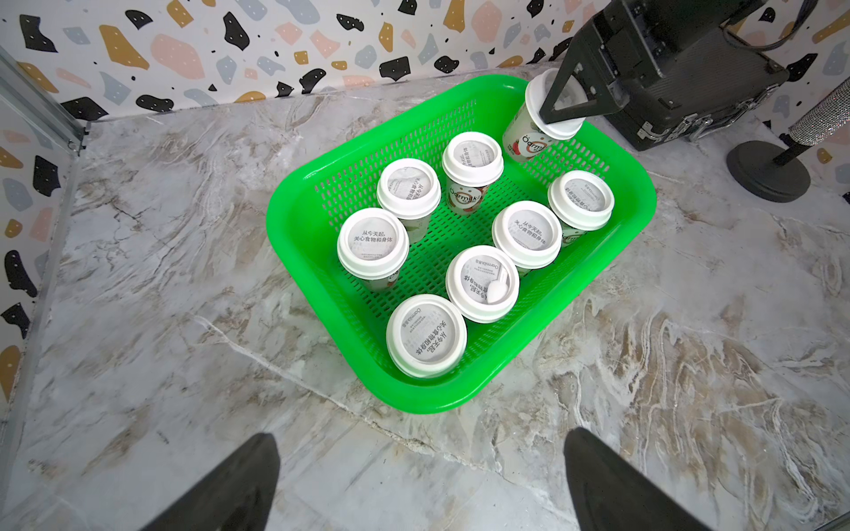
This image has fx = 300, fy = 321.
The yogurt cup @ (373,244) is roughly 3 in across.
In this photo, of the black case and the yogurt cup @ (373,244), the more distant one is the black case.
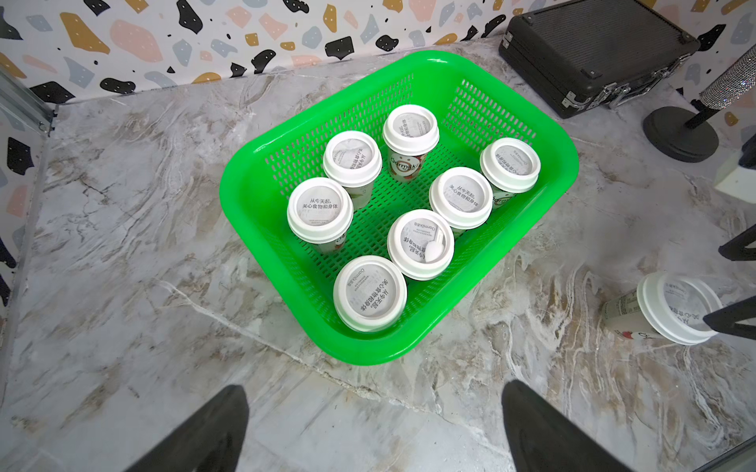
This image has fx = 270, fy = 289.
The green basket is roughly 10 in across.
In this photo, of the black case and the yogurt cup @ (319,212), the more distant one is the black case.
